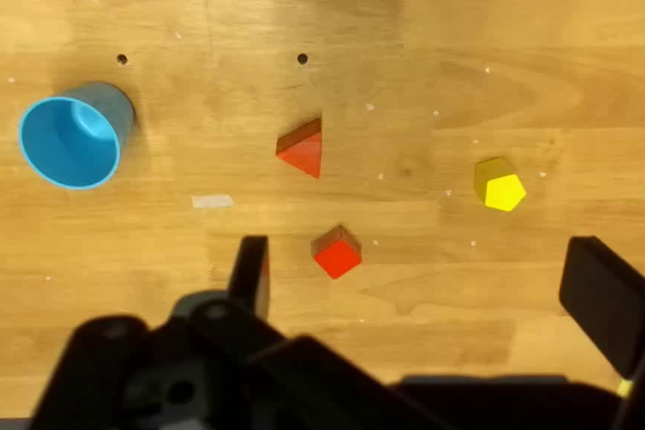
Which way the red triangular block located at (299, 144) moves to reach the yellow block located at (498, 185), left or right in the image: right.
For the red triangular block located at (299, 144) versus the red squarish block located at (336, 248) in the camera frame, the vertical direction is up.
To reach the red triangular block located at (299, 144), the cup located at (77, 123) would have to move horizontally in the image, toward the right.
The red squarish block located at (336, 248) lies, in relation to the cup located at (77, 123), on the right side of it in the image.
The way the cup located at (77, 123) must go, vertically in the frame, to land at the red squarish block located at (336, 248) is down.
